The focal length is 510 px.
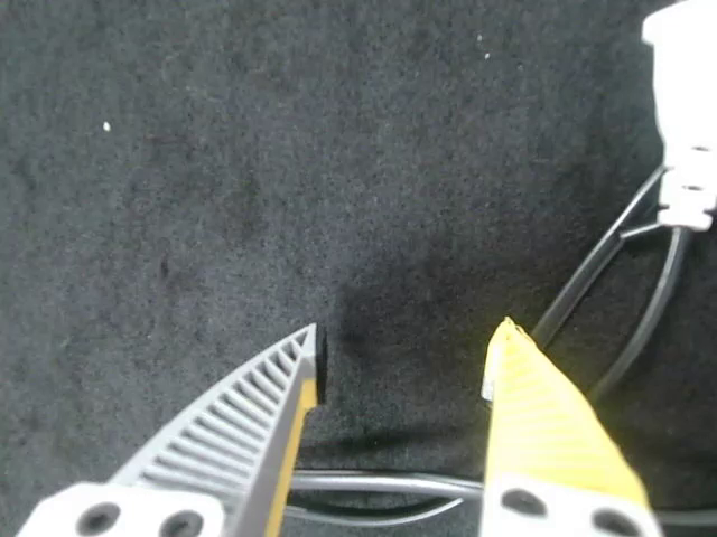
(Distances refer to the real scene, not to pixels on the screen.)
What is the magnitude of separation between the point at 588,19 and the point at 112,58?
0.113m

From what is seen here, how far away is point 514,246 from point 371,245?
0.110 ft

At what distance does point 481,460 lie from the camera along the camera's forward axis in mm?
129

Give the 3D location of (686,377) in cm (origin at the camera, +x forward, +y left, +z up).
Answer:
(11.6, -7.7, -2.6)

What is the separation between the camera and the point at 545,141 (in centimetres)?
11.4

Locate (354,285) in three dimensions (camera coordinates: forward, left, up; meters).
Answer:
(0.127, -0.002, -0.006)

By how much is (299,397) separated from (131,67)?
9.2cm

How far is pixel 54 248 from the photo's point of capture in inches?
5.57

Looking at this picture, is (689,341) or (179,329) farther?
(179,329)

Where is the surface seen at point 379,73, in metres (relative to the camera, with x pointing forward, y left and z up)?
(0.118, -0.008, 0.044)

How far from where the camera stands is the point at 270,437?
0.286ft

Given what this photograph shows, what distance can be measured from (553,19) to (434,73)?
27 millimetres

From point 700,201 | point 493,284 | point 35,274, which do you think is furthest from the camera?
point 35,274

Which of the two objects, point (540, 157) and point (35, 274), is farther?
point (35, 274)

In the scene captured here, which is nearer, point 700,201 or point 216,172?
point 700,201

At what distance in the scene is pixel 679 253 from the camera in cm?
11.1

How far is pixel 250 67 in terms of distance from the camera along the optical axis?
124 mm

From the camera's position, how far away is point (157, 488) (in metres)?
0.077

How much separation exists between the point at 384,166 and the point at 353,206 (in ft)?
0.040

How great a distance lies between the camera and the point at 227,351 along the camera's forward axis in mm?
137

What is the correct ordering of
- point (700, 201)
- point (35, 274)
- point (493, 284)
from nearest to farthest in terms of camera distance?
point (700, 201)
point (493, 284)
point (35, 274)

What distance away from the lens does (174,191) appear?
13.2 cm

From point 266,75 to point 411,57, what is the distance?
0.035 meters
